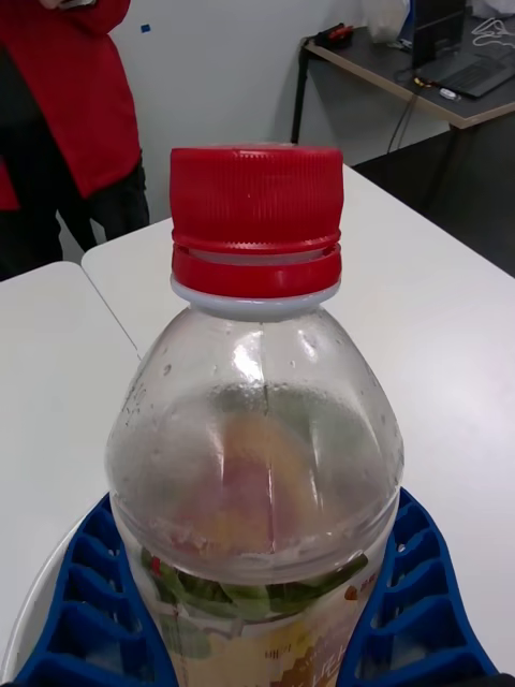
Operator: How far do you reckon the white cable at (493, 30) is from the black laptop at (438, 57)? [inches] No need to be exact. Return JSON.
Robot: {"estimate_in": 17}
